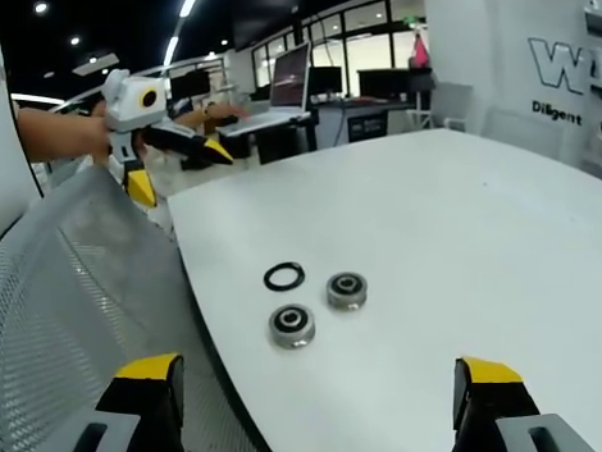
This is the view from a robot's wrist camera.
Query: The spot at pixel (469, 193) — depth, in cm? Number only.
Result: 46.3
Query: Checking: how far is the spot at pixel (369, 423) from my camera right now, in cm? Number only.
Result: 15.5
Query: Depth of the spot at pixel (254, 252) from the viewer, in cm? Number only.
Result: 36.5
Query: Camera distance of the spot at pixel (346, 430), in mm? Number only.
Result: 153
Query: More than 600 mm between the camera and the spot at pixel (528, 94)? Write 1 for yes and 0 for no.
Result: 1
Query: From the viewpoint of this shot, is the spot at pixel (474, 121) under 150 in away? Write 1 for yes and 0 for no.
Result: 1
